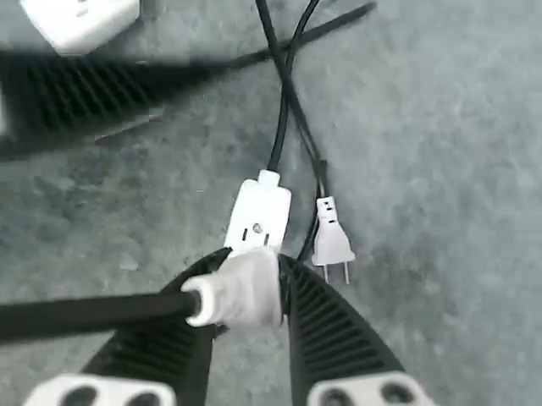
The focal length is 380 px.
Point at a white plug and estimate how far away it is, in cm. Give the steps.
Location: (258, 220)
Edge pixels: (233, 209), (287, 222)
Size in the image = sqrt((287 - 233)^2 + (222 - 209)^2) = 56 px
Physical size ≈ 3.0 cm
Depth = focal length * physical size / size in the image = 380 * 3.0 / 56 = 20.4 cm
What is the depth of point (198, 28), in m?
0.219
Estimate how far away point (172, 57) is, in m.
0.216
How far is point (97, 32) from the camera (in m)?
0.194
